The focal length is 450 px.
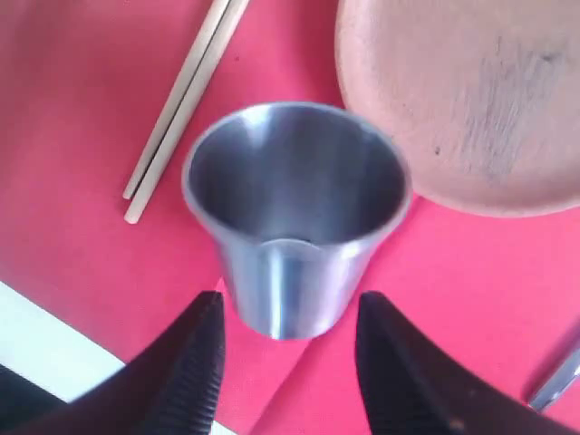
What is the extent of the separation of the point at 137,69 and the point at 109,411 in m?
0.185

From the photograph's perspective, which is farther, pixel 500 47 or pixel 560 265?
pixel 560 265

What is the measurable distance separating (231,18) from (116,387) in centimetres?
17.4

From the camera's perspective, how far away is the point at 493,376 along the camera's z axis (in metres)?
0.231

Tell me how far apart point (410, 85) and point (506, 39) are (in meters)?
0.042

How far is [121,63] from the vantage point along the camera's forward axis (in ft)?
0.715

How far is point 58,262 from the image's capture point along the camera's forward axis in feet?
0.806

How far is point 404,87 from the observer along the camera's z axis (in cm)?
19.8

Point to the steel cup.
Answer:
[294,222]

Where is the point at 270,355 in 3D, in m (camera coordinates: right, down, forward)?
(-0.009, 0.084, 0.243)

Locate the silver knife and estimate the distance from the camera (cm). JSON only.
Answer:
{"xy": [555, 385], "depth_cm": 22.7}

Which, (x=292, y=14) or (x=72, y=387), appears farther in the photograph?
(x=72, y=387)

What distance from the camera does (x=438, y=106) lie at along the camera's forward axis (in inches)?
7.83

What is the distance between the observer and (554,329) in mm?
222

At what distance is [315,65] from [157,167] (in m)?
0.092

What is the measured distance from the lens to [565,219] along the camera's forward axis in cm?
21.0

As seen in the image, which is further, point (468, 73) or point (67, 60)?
point (67, 60)

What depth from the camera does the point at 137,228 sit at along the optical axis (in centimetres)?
23.6

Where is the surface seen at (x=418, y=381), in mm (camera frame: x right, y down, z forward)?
(22, 31, 76)

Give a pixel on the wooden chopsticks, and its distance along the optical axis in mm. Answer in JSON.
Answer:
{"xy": [182, 109], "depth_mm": 217}

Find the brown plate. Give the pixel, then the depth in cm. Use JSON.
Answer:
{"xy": [471, 101], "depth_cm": 19.7}
